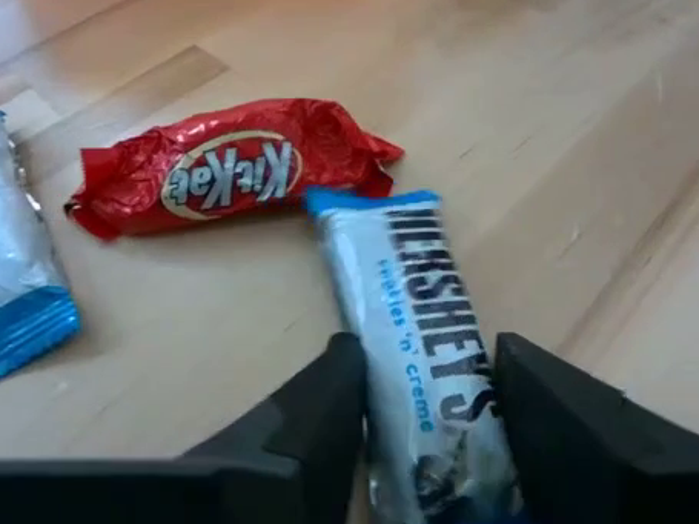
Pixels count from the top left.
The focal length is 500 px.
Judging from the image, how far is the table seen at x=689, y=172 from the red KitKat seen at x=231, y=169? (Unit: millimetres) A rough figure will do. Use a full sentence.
Measured point to point, the table seen at x=689, y=172 and the red KitKat seen at x=231, y=169 are 118 mm apart.
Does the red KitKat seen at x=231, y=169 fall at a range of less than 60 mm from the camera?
No.
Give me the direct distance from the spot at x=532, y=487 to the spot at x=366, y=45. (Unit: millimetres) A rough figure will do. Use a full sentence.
The vector from the spot at x=532, y=487 to the spot at x=366, y=45 has a length of 140 mm.
